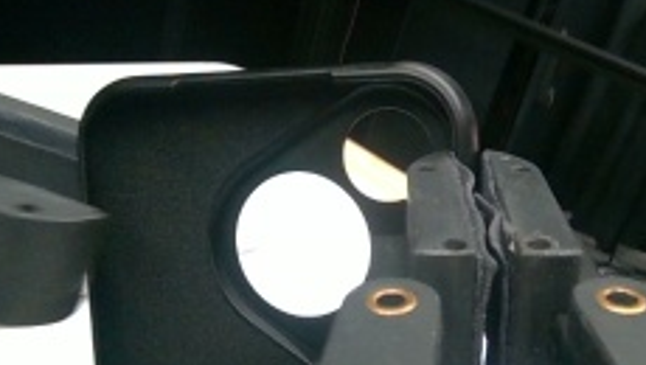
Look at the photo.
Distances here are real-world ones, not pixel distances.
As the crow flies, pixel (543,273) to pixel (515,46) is 152 cm.
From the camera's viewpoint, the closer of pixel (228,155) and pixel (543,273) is pixel (543,273).
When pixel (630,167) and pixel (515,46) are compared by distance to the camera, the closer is pixel (515,46).
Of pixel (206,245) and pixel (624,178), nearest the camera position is pixel (206,245).
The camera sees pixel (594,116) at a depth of 198 cm.
